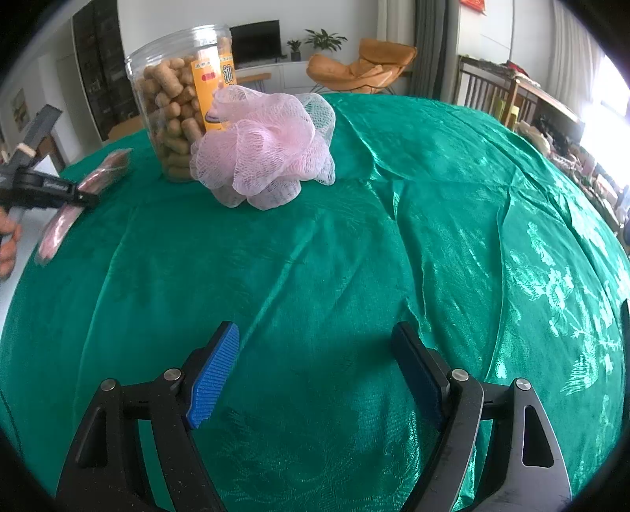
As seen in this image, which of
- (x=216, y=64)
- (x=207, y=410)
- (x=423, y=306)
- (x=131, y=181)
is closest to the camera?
(x=207, y=410)

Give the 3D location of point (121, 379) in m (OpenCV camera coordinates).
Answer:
(-0.104, 0.064, 0.092)

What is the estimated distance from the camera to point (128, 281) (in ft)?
0.435

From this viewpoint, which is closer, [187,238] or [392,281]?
[392,281]

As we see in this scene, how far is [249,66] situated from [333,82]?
4.176 feet

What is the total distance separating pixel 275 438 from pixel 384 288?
0.091 metres

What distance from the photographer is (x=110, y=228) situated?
0.564ft

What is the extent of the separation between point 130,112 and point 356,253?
3379 mm

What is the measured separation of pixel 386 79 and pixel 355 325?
71.71 inches

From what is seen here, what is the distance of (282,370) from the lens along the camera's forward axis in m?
0.101

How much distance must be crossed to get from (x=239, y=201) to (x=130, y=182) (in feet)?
0.601

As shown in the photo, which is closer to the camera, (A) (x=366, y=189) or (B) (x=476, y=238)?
(B) (x=476, y=238)

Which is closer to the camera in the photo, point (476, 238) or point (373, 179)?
point (476, 238)

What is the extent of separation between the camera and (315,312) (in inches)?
4.65

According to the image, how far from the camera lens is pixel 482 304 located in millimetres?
113

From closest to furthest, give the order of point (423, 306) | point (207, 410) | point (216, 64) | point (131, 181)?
point (207, 410) < point (423, 306) < point (216, 64) < point (131, 181)

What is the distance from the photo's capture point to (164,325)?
11.4cm

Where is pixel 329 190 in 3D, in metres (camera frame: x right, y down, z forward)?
(0.013, -0.054, 0.179)

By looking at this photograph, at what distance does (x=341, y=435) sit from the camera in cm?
8.1

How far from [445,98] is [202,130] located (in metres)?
2.301

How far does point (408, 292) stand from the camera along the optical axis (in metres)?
0.122

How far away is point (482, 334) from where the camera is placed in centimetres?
10.2

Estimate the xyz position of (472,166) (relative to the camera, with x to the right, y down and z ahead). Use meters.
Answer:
(0.174, -0.104, 0.207)
